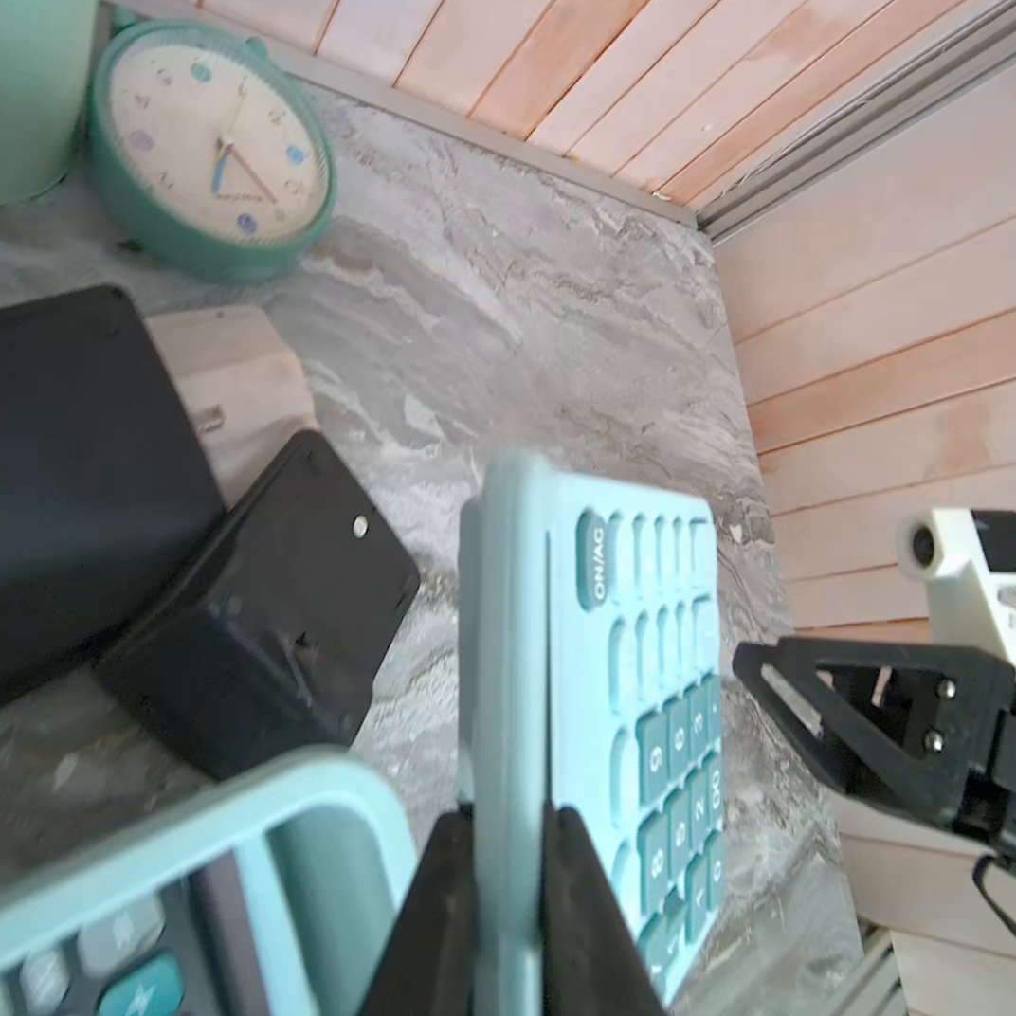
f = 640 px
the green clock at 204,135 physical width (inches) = 4.8
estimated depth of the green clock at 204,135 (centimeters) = 32.8
